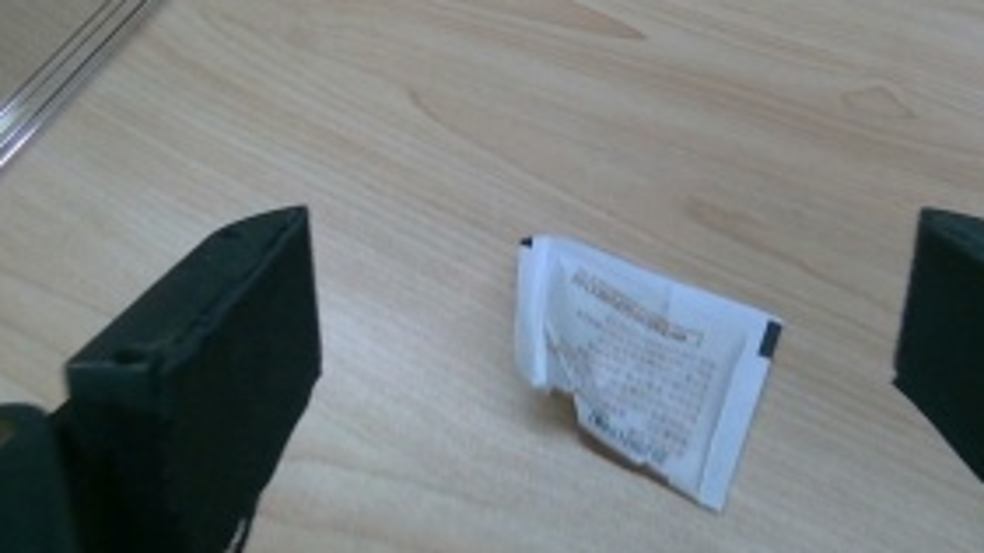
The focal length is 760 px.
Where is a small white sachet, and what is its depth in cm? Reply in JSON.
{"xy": [642, 365], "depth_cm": 17.2}
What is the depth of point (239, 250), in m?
0.085
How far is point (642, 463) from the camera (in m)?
0.174
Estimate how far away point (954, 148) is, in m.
0.216
